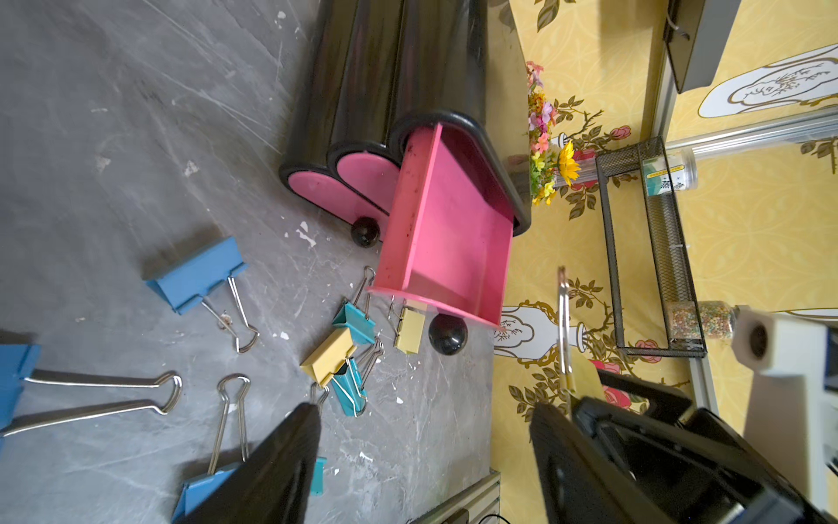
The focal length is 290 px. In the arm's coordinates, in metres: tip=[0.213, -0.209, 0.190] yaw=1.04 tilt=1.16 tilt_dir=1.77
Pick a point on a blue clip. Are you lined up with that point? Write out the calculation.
Blue clip: pixel (199, 275)
Where the gripper would land, going straight down: (173, 368)
Error right in the image ≈ 0.000 m
Error up in the image ≈ 0.055 m
Image right, in the arm's axes = (cos(yaw), sin(yaw)) = (cos(1.04), sin(1.04)) = (0.506, 0.862)
Image up, in the arm's axes = (-sin(yaw), cos(yaw)) = (-0.862, 0.506)
Move = error right * image right + error up * image up = 0.000 * (0.506, 0.862) + 0.055 * (-0.862, 0.506) = (-0.047, 0.028) m
New position = tip + move = (0.213, -0.209) + (-0.047, 0.028) = (0.166, -0.181) m
Distance to move = sqrt((-0.047)^2 + 0.028^2) = 0.055 m
Lined up (within 0.02 m)? 0.055 >= 0.02, so no
